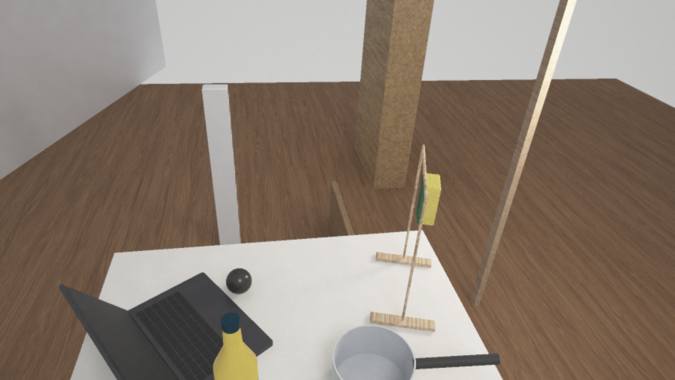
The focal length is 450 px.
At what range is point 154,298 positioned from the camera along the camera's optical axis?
1.131 metres

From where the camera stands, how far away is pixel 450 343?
1.076 m

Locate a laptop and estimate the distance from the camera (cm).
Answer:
(165,331), 104.7 cm

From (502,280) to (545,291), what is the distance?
23.1 cm

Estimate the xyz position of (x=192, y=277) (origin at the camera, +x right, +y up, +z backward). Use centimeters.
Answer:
(-38.5, -23.3, -119.7)

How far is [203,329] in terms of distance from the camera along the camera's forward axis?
3.473 feet

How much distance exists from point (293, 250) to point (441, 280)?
0.433 meters

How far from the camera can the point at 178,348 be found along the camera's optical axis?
1009 mm

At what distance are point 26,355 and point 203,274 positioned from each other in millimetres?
1386

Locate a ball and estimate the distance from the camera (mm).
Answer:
[239, 280], 1134 mm

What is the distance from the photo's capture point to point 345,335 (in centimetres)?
96.9

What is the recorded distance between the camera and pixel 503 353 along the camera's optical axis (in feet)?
7.013

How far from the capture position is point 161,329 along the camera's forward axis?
1.050m

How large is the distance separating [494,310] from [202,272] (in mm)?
1706

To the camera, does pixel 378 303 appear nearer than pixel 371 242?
Yes

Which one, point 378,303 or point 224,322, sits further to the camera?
point 378,303

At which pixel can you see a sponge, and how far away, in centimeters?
(432, 199), 99.3 centimeters

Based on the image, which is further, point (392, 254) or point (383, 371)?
point (392, 254)

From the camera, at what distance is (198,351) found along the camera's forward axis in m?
1.007

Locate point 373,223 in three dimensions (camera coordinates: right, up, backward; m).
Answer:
(0.234, -0.219, -2.944)
